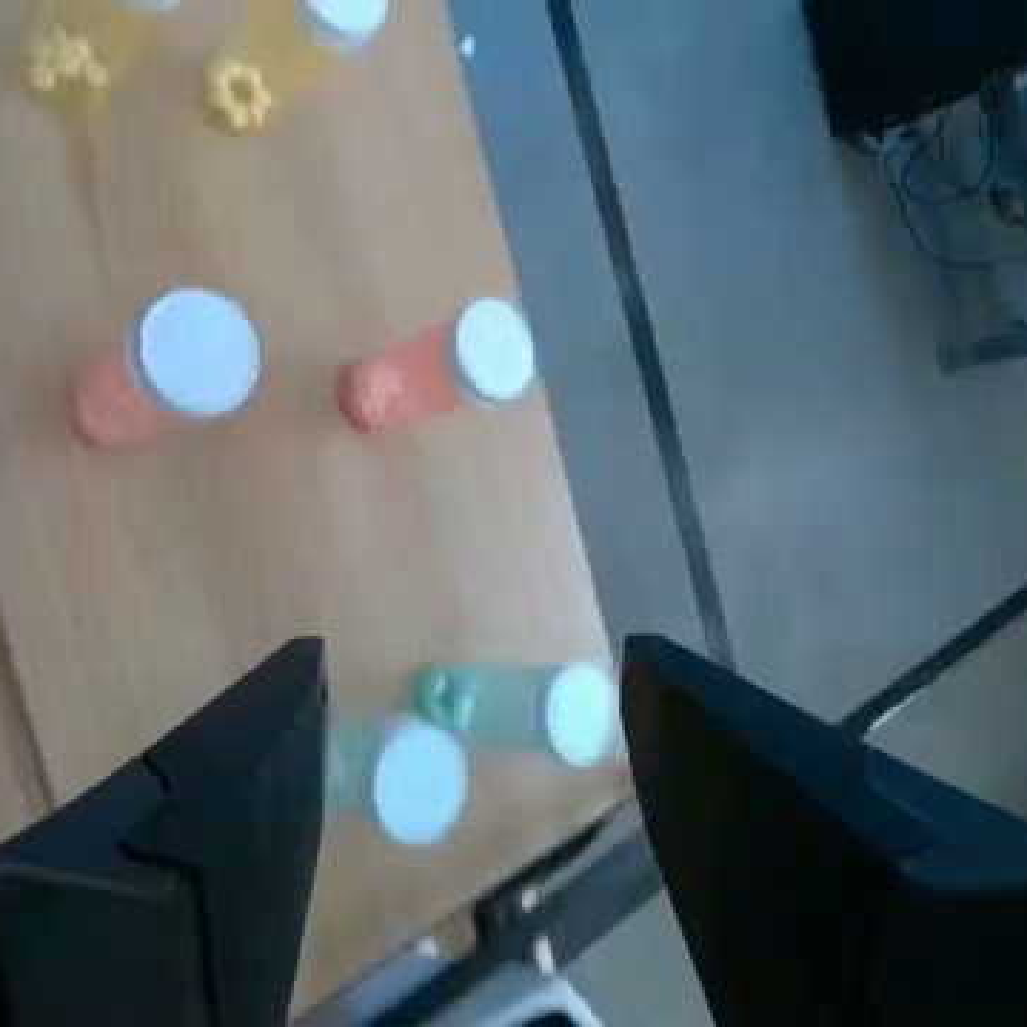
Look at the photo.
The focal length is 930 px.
1. Which side of the frame, left or right, would you cut away to lose the pink bottle @ x=463, y=360 while keeping the cap @ x=198, y=340?
right
2. Suppose the picture is reflected across a vertical line. Would the pink bottle @ x=463, y=360 then sit to the left or right of the cap @ x=198, y=340?
left
